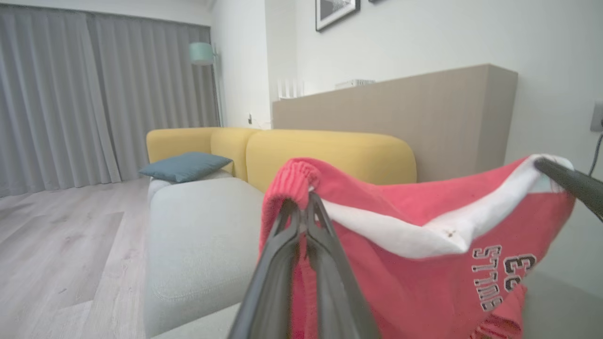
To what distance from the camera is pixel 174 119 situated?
3315 millimetres

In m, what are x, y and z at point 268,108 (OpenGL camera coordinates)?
(-0.281, 0.606, -1.960)

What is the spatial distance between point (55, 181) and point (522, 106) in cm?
433.4

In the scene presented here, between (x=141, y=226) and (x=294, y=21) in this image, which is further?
(x=294, y=21)

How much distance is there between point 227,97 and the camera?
2996 mm

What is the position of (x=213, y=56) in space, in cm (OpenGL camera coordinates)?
(-113.1, 158.6, -292.1)

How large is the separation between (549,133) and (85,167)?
165.06 inches

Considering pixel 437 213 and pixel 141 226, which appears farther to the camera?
pixel 141 226

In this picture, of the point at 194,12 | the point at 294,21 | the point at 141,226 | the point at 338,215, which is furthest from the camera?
the point at 194,12

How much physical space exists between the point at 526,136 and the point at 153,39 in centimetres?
395.3

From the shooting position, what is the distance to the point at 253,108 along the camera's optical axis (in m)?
2.272

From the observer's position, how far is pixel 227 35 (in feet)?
8.730

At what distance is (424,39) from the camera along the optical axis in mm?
1041

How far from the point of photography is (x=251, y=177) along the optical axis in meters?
1.595

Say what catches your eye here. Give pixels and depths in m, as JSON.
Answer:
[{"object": "garment", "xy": [400, 264], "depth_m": 0.144}]

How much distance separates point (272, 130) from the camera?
144.2 centimetres

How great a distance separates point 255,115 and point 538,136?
200.1 cm

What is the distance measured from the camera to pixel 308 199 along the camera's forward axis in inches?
3.72
